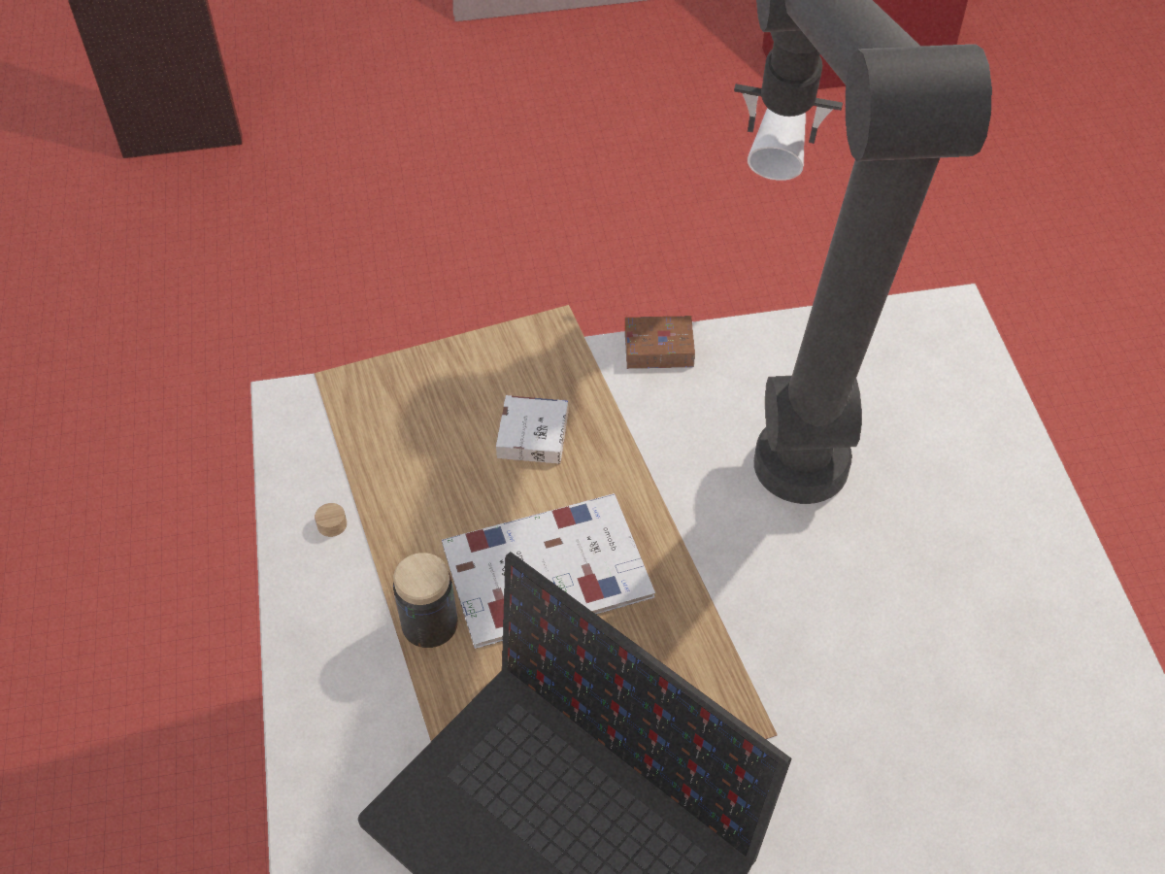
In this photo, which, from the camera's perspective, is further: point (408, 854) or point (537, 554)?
point (537, 554)

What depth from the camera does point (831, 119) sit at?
3301mm

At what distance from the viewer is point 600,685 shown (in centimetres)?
140.6

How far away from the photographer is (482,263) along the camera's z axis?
3.01 meters

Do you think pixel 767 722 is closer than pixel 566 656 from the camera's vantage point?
No

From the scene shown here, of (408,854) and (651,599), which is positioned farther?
(651,599)

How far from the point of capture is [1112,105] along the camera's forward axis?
332.9 cm

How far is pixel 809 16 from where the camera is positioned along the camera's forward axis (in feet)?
4.46

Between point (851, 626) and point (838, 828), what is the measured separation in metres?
0.25

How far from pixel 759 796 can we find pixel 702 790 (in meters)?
0.09

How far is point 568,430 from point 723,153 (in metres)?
1.64

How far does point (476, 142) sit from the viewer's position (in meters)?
3.26

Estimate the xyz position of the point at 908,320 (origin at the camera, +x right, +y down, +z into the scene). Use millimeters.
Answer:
(447, -159, 1883)

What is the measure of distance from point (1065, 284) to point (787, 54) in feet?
5.32

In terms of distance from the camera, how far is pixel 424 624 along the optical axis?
5.011 feet

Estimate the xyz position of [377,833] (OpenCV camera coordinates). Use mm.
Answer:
(-214, 413, 1429)

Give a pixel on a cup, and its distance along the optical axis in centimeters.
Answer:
[779, 147], 170.8 centimeters

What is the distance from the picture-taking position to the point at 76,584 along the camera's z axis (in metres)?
2.52

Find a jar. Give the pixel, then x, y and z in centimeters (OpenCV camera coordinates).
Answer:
(425,600), at (-17.0, 17.8, 149.2)
